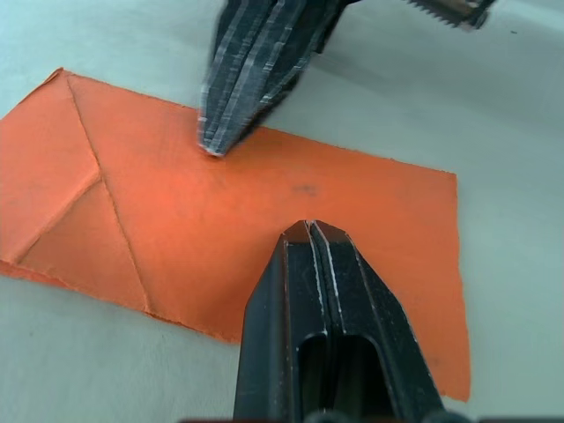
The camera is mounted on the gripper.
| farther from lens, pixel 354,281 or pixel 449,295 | pixel 449,295 |
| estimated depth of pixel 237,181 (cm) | 11.2 |
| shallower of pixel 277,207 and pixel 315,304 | pixel 315,304 |
